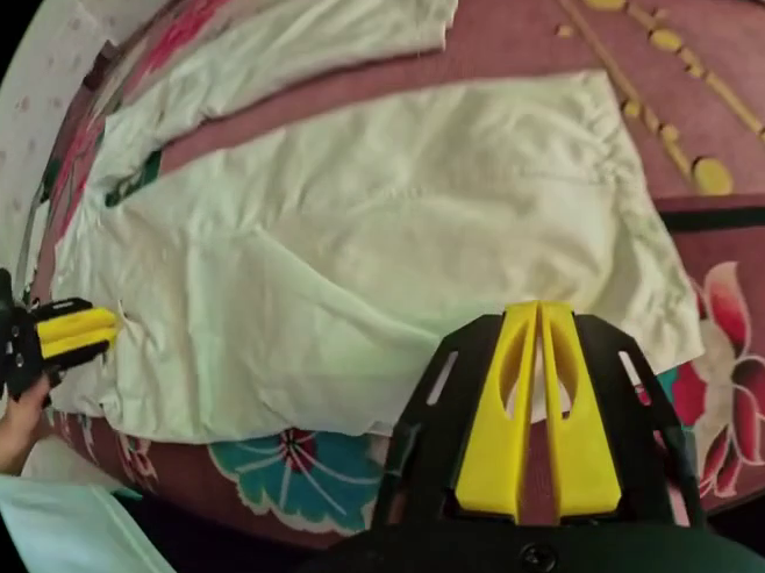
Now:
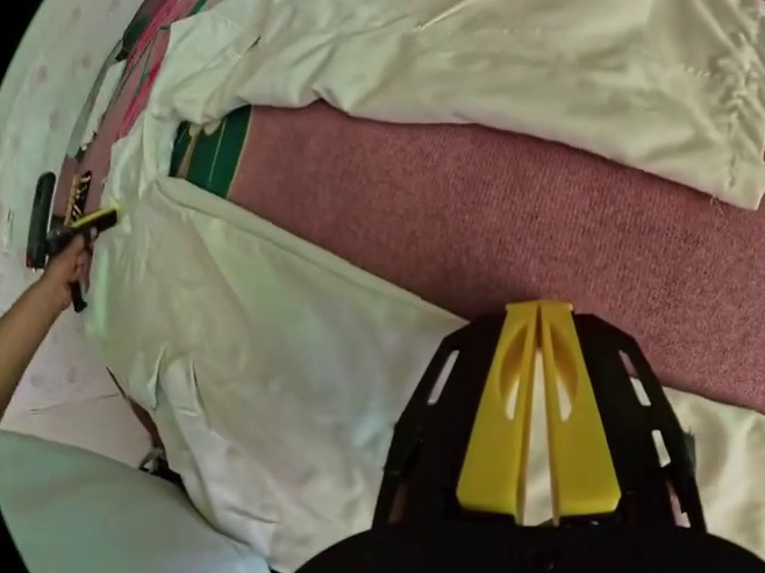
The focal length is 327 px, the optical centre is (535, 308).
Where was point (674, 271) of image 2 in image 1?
[405, 91]
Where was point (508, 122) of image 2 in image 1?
[300, 71]
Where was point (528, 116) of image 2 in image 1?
[308, 63]
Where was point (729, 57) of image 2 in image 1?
out of view
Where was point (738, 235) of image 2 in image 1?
[448, 60]
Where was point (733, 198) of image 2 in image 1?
[428, 40]
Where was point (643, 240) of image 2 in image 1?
[382, 87]
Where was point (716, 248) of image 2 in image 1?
[432, 70]
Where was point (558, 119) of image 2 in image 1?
[323, 55]
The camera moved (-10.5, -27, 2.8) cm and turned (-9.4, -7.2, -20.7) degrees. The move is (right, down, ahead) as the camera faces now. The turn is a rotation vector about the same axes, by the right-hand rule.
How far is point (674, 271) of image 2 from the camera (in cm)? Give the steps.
Same point in image 1: (405, 91)
Lens distortion: too large to triangulate
Depth ≈ 22.0 cm
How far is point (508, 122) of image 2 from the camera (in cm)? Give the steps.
Same point in image 1: (300, 71)
Lens distortion: too large to triangulate
Depth ≈ 21.2 cm
